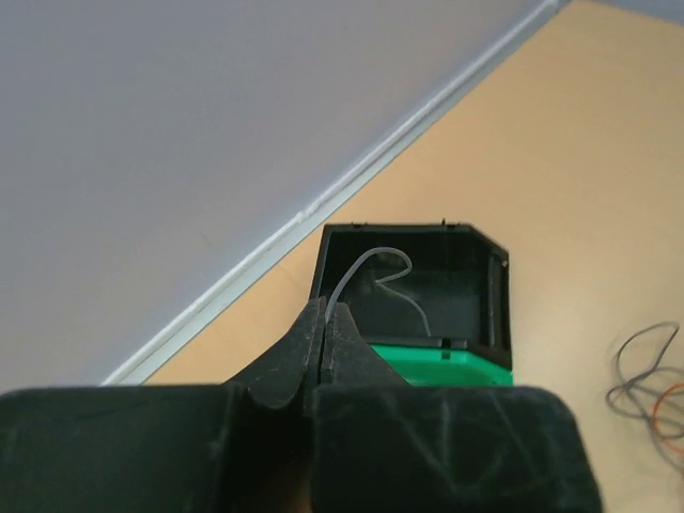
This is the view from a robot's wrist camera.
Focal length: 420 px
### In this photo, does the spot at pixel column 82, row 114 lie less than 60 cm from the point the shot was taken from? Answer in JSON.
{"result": true}

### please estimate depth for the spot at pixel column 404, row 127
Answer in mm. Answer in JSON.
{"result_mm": 560}

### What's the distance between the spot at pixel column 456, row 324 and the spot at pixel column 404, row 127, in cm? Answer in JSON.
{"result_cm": 28.3}

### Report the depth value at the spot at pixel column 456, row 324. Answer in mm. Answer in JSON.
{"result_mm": 416}

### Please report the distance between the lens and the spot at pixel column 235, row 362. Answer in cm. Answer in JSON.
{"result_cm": 45.0}

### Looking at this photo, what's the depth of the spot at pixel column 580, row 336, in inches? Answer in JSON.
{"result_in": 15.3}

